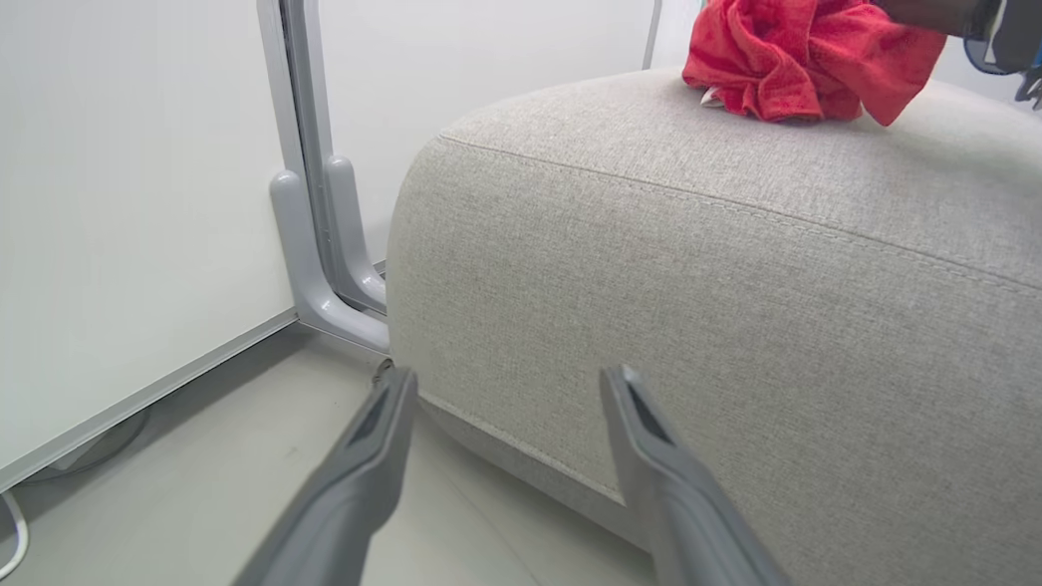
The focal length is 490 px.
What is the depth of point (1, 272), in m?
0.34
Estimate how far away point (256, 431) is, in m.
0.54
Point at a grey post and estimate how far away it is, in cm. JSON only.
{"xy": [320, 198], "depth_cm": 59.7}
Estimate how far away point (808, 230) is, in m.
0.24
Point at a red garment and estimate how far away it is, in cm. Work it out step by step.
Location: (802, 50)
Endpoints: (687, 56), (935, 65)
Span in pixels = sqrt((935 - 687)^2 + (65 - 56)^2) = 248 px
True span ≈ 15.3 cm
Depth = focal length * true span / span in pixels = 490 * 15.3 / 248 = 30.2 cm
